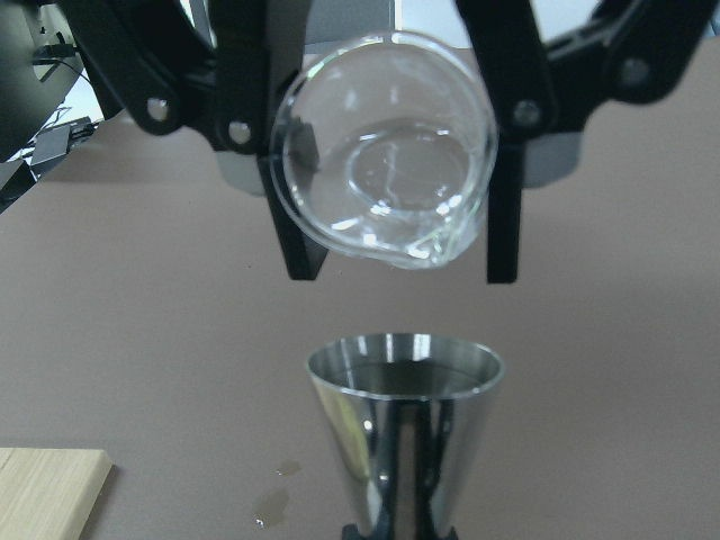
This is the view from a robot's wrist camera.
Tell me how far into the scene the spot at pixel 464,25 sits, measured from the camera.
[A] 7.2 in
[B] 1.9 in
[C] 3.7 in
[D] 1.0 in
C
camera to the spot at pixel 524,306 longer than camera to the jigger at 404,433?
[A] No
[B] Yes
B
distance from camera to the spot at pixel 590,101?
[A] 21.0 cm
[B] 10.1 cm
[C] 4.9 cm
B
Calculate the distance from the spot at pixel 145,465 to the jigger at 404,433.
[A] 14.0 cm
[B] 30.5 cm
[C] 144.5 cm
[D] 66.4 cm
B
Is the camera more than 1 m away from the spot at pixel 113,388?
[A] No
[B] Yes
A
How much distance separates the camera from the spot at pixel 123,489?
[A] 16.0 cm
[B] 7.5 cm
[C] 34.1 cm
C
